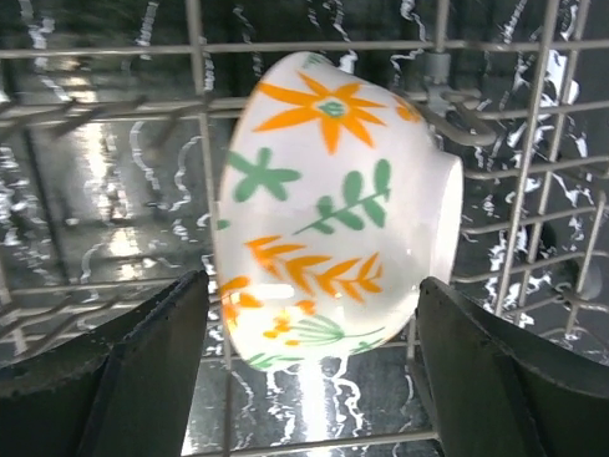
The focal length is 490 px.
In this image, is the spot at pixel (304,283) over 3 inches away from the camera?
yes
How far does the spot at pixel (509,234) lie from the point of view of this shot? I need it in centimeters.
24.3
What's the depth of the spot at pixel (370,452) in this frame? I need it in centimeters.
40.1
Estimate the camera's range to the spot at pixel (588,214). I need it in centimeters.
31.6
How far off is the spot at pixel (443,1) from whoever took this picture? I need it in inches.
9.1
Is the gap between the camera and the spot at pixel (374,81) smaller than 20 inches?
yes
